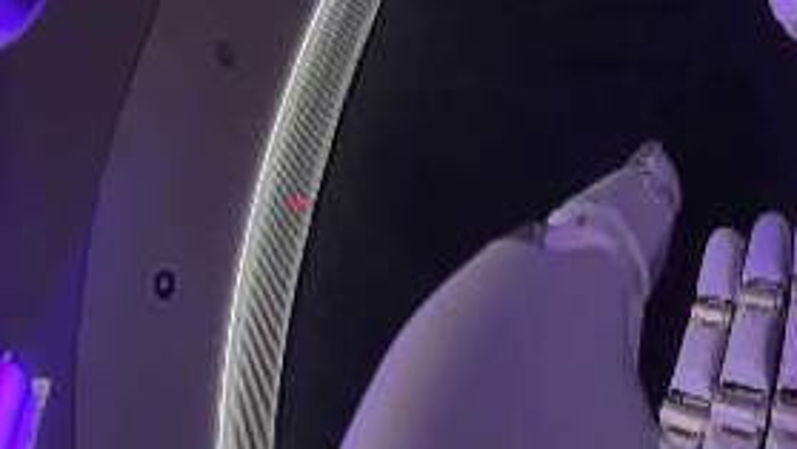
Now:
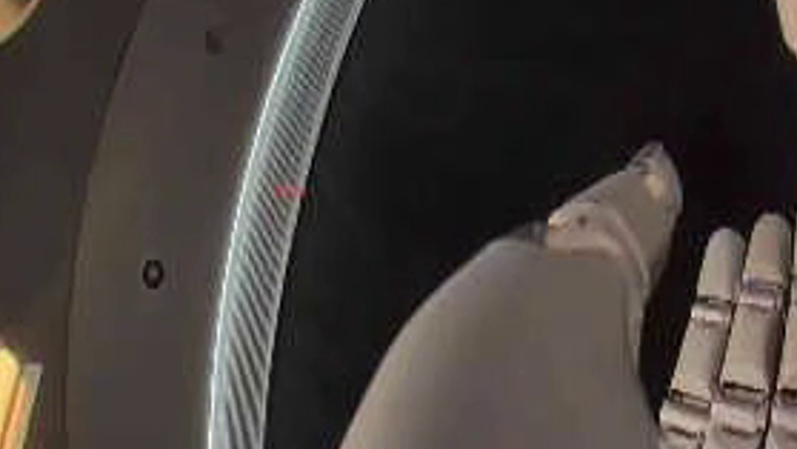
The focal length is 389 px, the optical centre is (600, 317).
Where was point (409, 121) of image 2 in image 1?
[421, 138]
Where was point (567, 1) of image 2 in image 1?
[579, 19]
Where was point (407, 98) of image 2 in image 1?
[418, 115]
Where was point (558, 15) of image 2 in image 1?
[570, 33]
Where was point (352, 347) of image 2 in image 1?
[363, 364]
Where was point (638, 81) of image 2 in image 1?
[651, 102]
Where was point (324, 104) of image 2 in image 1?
[335, 118]
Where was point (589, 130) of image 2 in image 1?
[603, 151]
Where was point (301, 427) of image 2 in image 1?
[310, 442]
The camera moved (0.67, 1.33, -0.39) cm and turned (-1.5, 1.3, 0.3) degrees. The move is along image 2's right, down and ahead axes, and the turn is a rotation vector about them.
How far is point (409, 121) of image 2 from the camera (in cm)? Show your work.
Same point in image 1: (421, 138)
Lens distortion: too large to triangulate
Depth by eye ≈ 84.9 cm
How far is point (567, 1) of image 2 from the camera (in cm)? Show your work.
Same point in image 1: (579, 19)
Lens distortion: too large to triangulate
Depth by eye ≈ 74.8 cm
